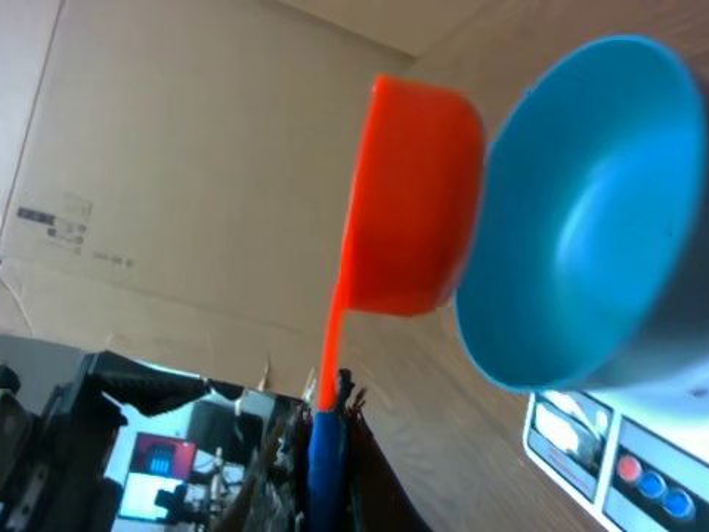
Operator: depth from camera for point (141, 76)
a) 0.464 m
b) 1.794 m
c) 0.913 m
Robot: c) 0.913 m
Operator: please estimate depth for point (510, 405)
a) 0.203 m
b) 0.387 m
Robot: b) 0.387 m
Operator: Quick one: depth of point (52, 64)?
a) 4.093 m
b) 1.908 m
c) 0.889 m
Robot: c) 0.889 m
